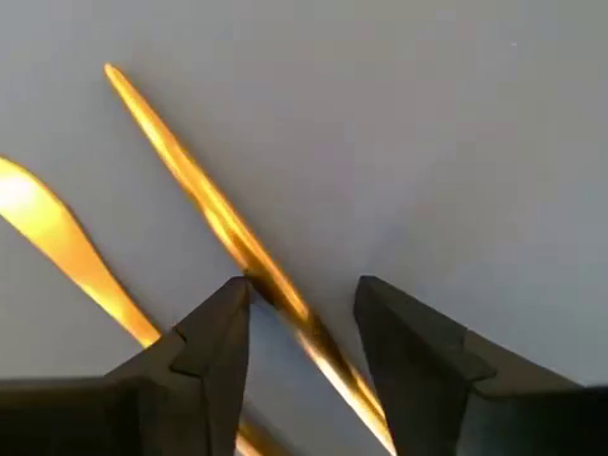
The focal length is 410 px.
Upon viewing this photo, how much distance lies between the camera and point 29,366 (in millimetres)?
117

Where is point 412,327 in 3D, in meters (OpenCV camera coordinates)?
(0.021, 0.019, 0.081)

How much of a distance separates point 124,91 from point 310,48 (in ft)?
0.17

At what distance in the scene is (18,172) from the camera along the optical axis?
4.54 inches

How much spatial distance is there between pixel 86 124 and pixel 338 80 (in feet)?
0.24

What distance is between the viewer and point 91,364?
0.12 m

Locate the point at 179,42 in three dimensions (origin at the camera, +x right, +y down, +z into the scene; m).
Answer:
(-0.035, -0.052, 0.113)

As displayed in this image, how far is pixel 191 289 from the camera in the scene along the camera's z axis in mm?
113

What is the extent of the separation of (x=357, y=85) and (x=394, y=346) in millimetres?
66

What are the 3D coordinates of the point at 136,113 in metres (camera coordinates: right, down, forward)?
(-0.045, -0.031, 0.108)

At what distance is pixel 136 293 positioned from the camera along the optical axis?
0.12 m

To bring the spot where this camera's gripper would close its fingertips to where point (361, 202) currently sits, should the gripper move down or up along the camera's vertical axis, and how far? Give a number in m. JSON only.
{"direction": "up", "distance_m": 0.026}

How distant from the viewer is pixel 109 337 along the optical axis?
0.12 metres

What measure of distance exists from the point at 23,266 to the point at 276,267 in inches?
3.06

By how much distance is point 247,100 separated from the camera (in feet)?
0.37

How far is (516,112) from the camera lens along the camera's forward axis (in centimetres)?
10.6

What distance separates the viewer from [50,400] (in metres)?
0.03

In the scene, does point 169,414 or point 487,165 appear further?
point 487,165

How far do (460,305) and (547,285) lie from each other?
0.070ft

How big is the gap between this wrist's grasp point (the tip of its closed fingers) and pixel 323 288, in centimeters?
0.4

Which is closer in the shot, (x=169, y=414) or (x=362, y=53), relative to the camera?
(x=169, y=414)

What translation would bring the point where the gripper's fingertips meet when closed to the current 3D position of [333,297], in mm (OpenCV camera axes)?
(6, 0, 1)

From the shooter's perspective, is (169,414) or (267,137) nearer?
(169,414)

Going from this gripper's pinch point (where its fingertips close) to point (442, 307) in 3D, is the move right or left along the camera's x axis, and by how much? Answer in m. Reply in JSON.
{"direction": "right", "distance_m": 0.033}
